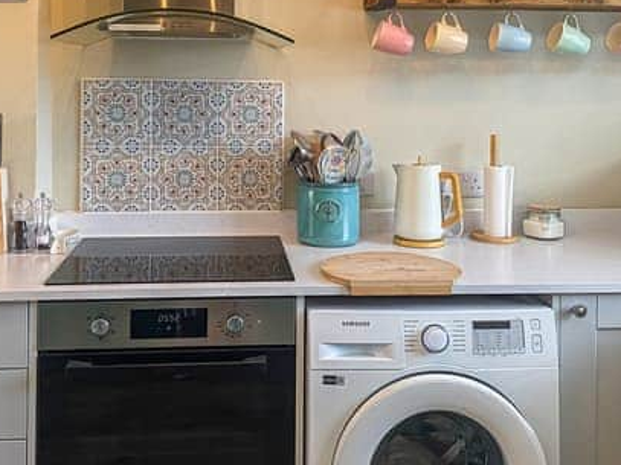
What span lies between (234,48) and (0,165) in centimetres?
81

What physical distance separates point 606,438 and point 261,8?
62.2 inches

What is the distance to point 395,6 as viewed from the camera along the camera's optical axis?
93.5 inches

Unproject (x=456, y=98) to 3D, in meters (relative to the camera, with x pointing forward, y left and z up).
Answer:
(2.55, -0.48, 0.44)

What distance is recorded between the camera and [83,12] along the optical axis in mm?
2360

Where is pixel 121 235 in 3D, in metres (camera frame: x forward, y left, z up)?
(2.43, 0.60, -0.01)

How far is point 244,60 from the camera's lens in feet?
8.07

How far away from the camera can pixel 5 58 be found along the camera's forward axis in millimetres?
2171

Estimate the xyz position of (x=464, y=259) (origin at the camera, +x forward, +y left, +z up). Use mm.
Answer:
(2163, -423, -74)

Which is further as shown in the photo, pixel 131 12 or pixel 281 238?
pixel 281 238

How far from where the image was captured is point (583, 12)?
8.32 ft

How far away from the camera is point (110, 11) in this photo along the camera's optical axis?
93.4 inches

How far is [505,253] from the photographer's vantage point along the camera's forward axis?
2.27m

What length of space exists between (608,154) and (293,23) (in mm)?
1132

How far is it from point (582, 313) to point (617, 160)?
894 millimetres

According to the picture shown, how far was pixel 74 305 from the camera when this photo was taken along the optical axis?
1761 millimetres

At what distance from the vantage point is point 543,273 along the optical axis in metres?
2.01

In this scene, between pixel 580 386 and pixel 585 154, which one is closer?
pixel 580 386

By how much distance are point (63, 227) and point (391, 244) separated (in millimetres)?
1017

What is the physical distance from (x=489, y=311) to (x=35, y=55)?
4.72 ft
